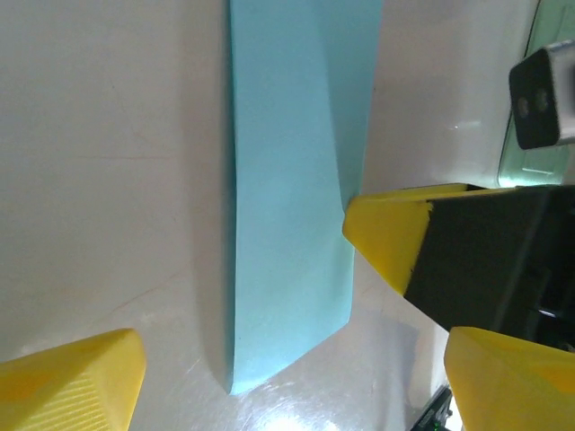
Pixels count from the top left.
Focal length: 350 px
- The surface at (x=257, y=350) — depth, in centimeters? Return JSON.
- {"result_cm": 16.7}
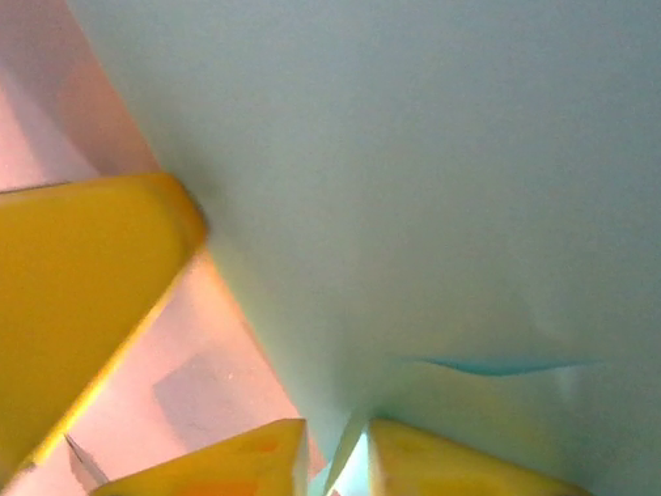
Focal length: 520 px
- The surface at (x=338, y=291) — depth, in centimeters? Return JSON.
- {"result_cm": 8.2}
